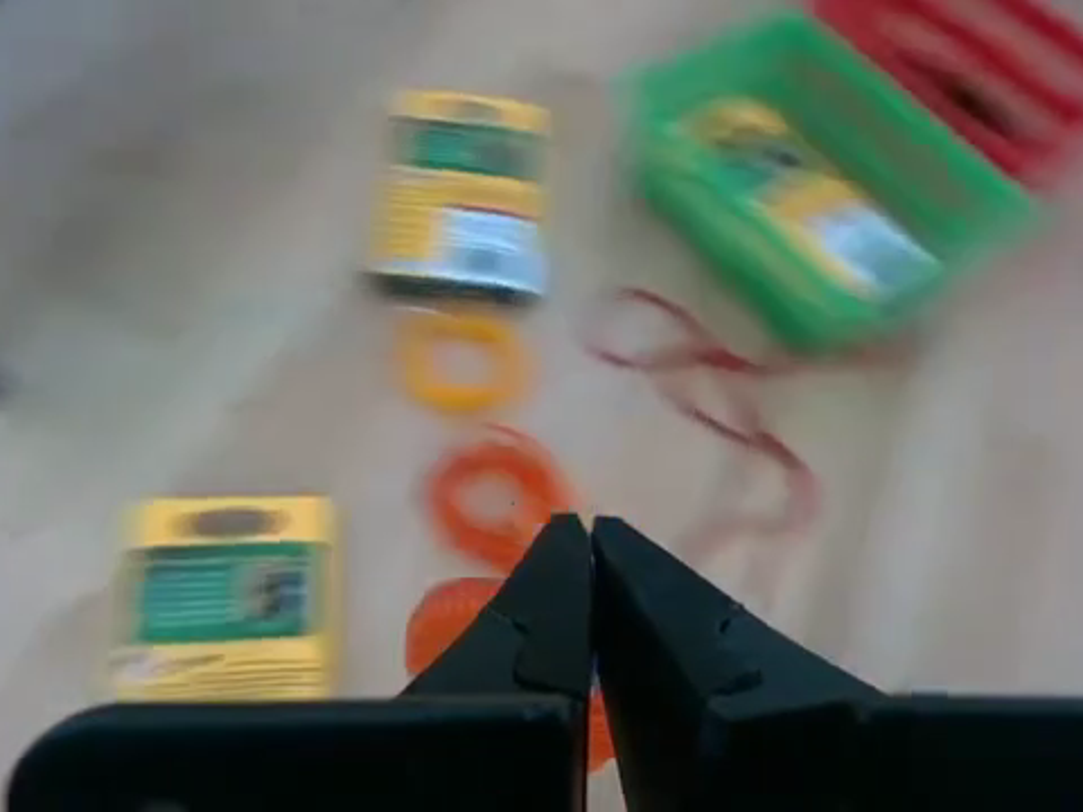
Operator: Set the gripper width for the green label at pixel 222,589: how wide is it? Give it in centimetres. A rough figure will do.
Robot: Somewhere near 3 cm.
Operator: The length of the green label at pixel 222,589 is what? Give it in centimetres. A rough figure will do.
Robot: 6 cm, roughly.
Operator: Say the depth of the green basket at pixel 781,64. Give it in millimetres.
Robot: Approximately 360 mm.
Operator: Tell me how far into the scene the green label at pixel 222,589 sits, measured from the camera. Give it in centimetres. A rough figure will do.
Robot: The depth is 25 cm.
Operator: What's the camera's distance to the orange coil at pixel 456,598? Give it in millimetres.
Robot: Estimated at 267 mm.
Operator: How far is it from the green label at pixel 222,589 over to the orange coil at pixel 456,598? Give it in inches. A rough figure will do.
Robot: 3 in
